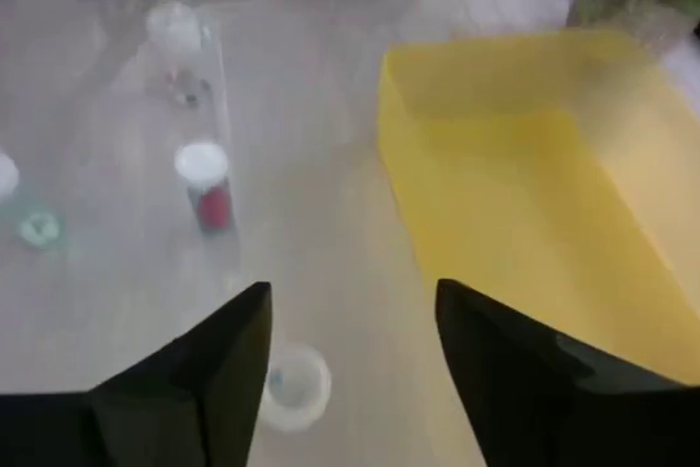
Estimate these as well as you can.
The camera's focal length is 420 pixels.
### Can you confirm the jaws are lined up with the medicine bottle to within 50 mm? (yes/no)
No

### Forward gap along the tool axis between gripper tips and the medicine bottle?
87 mm

